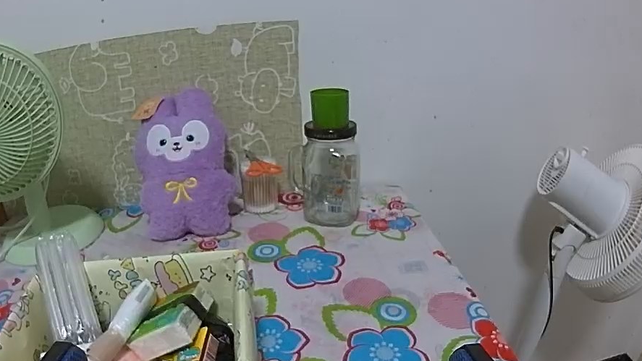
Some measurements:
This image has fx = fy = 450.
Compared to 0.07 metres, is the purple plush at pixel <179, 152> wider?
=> Yes.
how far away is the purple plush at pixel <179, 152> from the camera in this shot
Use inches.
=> 23.9 inches.
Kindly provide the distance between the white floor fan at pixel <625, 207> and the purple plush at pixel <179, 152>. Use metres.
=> 0.714 metres.
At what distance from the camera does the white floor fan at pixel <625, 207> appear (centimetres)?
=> 55.6 centimetres.
